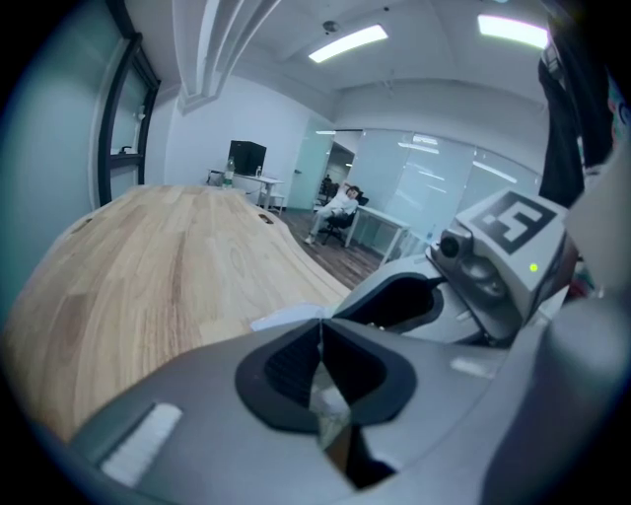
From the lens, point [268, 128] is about 2.5m away.
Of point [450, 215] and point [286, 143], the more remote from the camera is point [286, 143].
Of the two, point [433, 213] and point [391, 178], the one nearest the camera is point [433, 213].
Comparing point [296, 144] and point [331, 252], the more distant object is point [296, 144].
